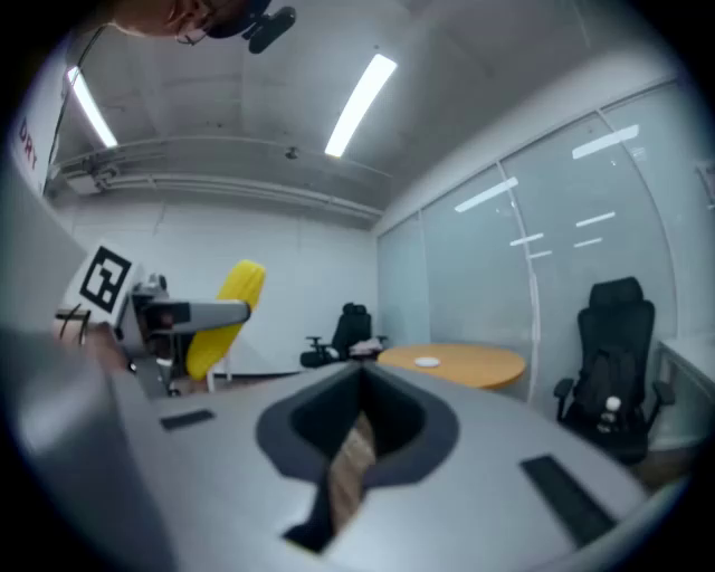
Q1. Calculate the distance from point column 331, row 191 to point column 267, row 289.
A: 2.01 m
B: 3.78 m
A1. A: 2.01 m

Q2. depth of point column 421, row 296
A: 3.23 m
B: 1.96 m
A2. B: 1.96 m

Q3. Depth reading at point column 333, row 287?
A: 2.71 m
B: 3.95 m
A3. A: 2.71 m

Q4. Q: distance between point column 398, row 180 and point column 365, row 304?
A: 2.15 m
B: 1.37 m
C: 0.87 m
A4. A: 2.15 m

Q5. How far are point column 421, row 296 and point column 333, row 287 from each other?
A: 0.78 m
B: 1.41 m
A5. B: 1.41 m

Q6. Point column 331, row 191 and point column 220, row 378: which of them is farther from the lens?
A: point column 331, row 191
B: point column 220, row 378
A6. A: point column 331, row 191

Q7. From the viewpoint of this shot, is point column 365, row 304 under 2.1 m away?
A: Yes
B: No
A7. B: No

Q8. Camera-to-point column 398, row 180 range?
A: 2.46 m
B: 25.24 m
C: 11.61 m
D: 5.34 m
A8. A: 2.46 m

